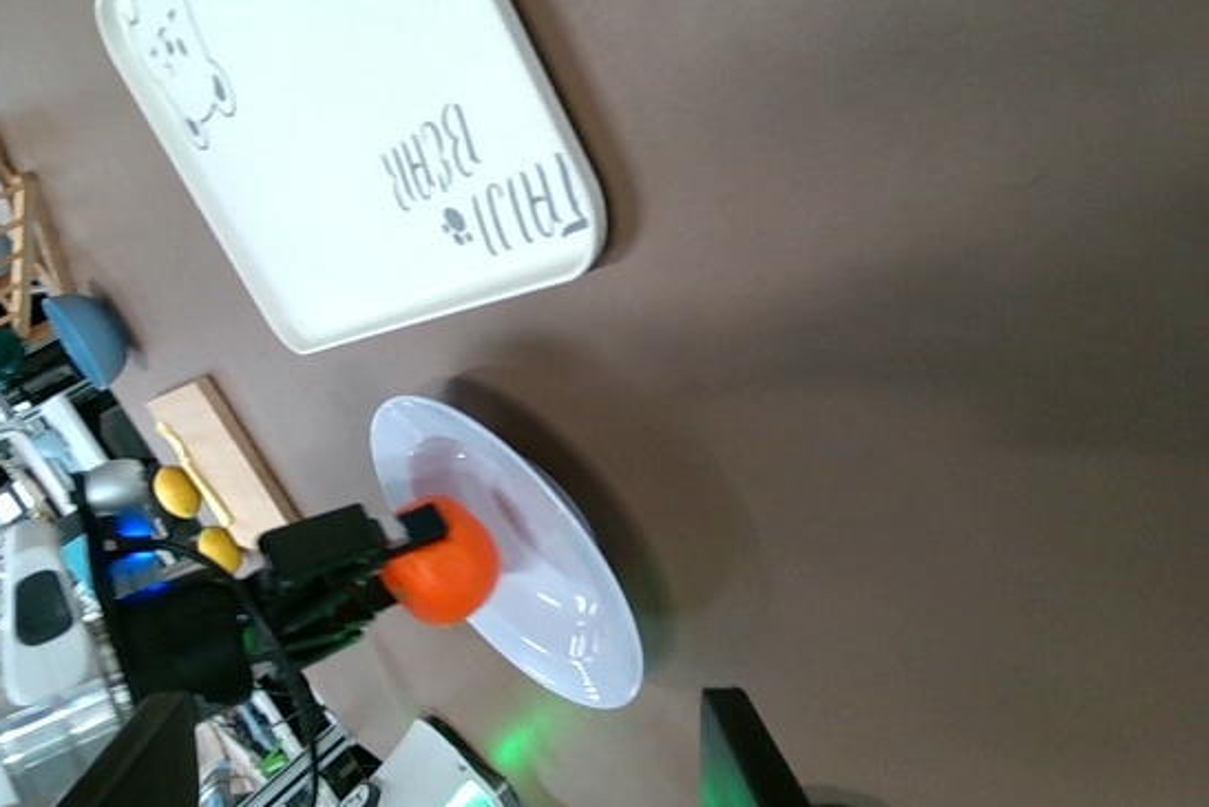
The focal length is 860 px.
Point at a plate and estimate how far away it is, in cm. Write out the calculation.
Pixel: (558, 617)
Edge pixels: (407, 396), (619, 707)
Apparent size = √((619 − 407)² + (707 − 396)²) = 376 px
Actual size ≈ 20.9 cm
Distance from the camera = focal length × actual size ÷ apparent size = 860 × 20.9 ÷ 376 = 47.8 cm
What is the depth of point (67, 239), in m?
1.07
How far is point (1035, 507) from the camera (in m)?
0.26
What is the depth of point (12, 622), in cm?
41.8
